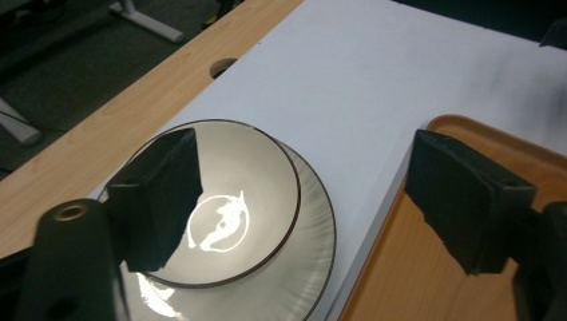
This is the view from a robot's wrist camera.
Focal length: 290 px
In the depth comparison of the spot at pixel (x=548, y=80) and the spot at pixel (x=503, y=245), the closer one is the spot at pixel (x=503, y=245).
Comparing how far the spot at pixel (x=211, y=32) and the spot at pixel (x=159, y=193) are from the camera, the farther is the spot at pixel (x=211, y=32).
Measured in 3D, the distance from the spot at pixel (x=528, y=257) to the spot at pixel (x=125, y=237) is 9.6 cm.
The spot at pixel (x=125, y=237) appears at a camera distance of 7.3 cm.
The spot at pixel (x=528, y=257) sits 6.6 cm from the camera.
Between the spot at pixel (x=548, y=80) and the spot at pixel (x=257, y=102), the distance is 35.4 cm.
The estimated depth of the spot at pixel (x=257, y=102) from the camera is 32.3 cm.
